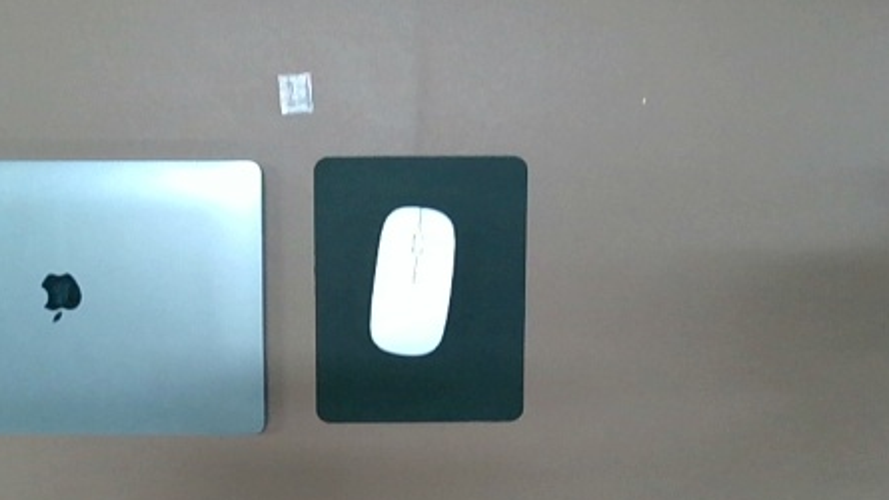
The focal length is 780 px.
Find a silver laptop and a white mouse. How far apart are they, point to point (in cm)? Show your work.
Silver laptop: at (52, 297), depth ≈ 59.2 cm
White mouse: at (416, 241), depth ≈ 59.9 cm
Difference in the image plane ≈ 28.2 cm
Depth difference = 59.9 − 59.2 = 0.7 cm
Straight-line distance = √(difference in the image plane² + depth difference²) = √(28.2² + 0.7²) = 28.2 cm
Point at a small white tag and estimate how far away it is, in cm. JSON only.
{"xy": [292, 87], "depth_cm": 58.7}
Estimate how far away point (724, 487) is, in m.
0.622
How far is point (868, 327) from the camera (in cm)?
60.9
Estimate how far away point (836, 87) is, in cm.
58.9
